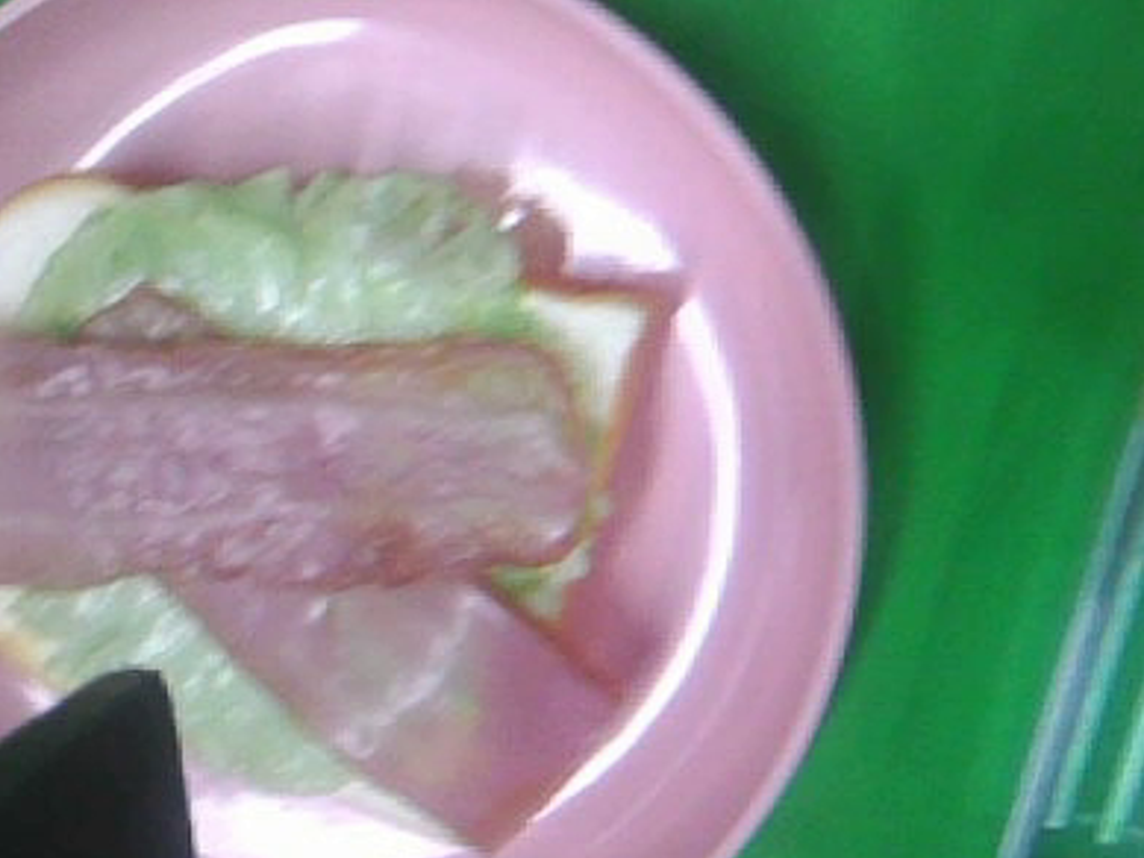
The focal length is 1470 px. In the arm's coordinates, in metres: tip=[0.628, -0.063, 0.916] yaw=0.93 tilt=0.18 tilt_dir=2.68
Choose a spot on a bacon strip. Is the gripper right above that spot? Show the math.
Bacon strip: pixel (201, 456)
Going straight down, the gripper lands at: (733, 363)
Gap right in the image ≈ -0.098 m
Gap up in the image ≈ -0.016 m
Image right, in the arm's axes = (cos(yaw), sin(yaw)) = (cos(0.93), sin(0.93)) = (0.598, 0.802)
Image up, in the arm's axes = (-sin(yaw), cos(yaw)) = (-0.802, 0.598)
Move = gap right × image right + gap up × image up = -0.098 × (0.598, 0.802) + (-0.016) × (-0.802, 0.598) = (-0.046, -0.088) m
Goal = tip + move = (0.628, -0.063) + (-0.046, -0.088) = (0.582, -0.151) m
Length of the move = √((-0.046)² + (-0.088)²) = 0.099 m
Lined up (within 0.02 m)? 0.099 ≥ 0.02, so no
